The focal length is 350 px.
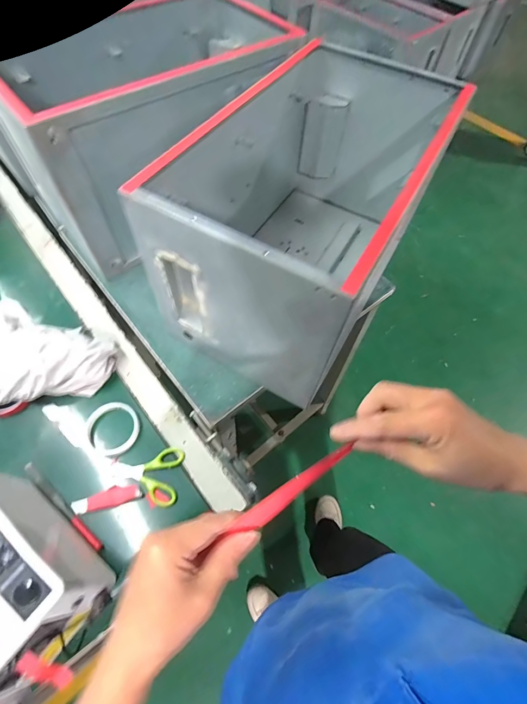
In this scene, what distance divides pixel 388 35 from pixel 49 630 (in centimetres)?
213.5

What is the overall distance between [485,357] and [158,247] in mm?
1520

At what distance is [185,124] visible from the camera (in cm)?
69.5

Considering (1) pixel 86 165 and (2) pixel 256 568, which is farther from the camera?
(2) pixel 256 568

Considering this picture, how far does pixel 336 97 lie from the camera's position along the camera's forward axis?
69.0cm

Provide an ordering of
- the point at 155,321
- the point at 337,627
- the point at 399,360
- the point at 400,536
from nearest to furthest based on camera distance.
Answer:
the point at 337,627 → the point at 155,321 → the point at 400,536 → the point at 399,360

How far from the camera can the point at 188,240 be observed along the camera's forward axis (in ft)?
1.338

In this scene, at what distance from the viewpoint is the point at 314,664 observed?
282mm

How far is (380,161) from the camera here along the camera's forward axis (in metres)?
0.743

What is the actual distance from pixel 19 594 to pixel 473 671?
1.326 feet

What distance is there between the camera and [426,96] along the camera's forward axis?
61.4 cm

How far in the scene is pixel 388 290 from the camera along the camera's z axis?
0.767m

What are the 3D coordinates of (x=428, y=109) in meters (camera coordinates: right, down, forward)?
(0.295, -0.433, 0.623)

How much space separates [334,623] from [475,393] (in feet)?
4.768

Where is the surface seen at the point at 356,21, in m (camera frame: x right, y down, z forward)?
(0.405, -1.436, 1.519)

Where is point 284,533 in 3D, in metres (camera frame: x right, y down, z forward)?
(0.069, 0.597, 1.149)

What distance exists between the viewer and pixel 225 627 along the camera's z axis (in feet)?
3.482

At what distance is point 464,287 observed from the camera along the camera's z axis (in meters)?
1.690

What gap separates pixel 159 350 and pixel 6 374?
0.798 ft

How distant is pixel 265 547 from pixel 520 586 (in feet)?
2.734

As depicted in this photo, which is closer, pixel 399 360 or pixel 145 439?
pixel 145 439

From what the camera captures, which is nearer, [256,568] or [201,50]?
[201,50]

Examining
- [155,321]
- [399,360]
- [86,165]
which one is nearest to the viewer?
[86,165]
